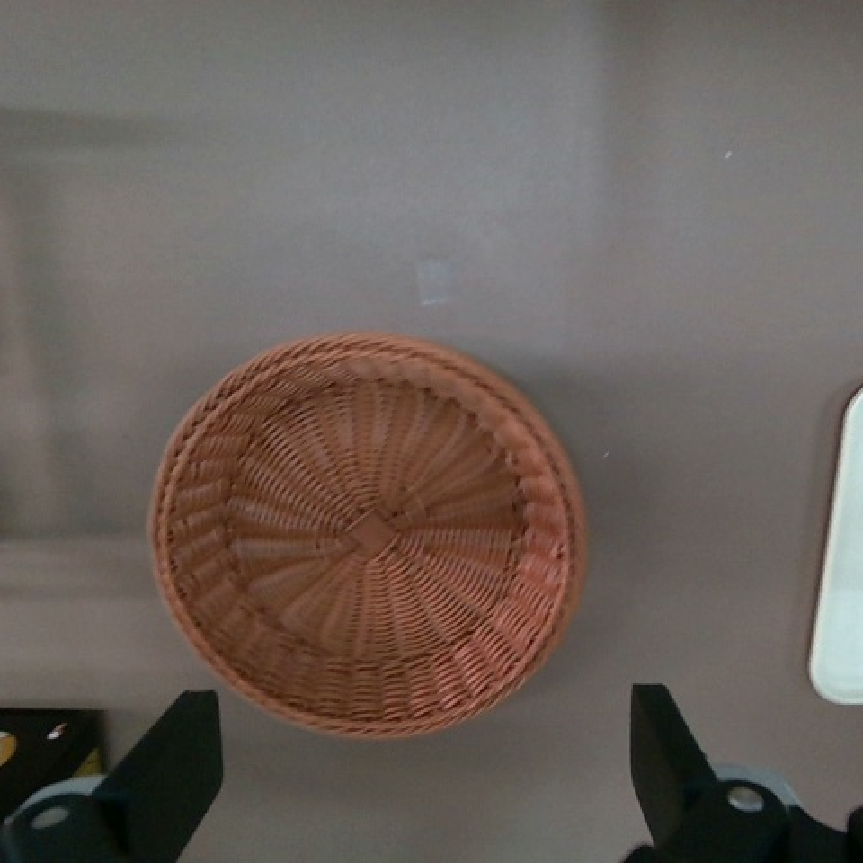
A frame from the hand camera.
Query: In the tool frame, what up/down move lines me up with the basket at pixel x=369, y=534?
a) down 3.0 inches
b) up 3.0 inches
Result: a
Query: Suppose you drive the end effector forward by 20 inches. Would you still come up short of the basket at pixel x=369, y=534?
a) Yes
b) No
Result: b
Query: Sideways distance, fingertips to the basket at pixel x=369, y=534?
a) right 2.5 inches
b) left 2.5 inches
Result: b
